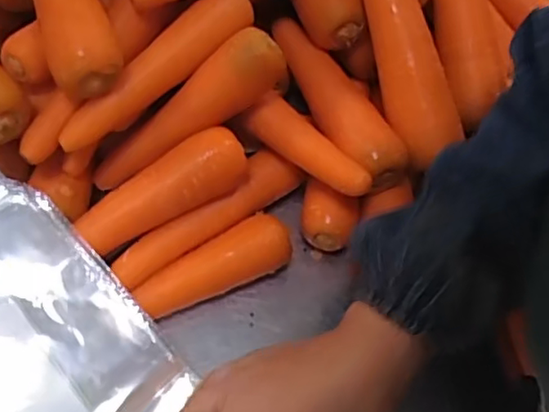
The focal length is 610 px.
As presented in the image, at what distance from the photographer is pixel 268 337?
43.9cm

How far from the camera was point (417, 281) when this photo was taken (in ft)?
1.132

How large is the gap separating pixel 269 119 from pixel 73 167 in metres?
0.149

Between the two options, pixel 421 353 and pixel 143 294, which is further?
pixel 143 294

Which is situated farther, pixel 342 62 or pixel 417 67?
pixel 342 62

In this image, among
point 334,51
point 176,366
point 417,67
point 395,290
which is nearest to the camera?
point 395,290

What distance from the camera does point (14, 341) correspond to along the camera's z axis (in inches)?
14.37

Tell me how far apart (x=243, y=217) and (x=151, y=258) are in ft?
0.248

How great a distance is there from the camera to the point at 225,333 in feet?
1.438

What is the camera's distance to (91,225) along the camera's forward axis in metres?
0.407

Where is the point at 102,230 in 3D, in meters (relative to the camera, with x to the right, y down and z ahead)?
(-0.118, 0.017, 0.409)

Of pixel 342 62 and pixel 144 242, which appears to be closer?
pixel 144 242

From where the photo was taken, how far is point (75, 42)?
14.65 inches

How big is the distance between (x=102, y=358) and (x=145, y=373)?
0.101ft

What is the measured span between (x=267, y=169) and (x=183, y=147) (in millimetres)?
74

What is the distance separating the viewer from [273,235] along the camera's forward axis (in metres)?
0.435

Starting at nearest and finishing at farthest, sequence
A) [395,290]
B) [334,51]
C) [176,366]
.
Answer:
[395,290] → [176,366] → [334,51]

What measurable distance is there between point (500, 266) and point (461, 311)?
3.2 centimetres

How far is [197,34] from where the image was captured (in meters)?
0.429

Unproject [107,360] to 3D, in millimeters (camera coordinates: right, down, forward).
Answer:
(-103, 95, 368)

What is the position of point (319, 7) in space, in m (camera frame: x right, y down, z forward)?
(0.036, -0.160, 0.493)

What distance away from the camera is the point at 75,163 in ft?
1.437

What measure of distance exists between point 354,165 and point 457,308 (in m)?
0.116
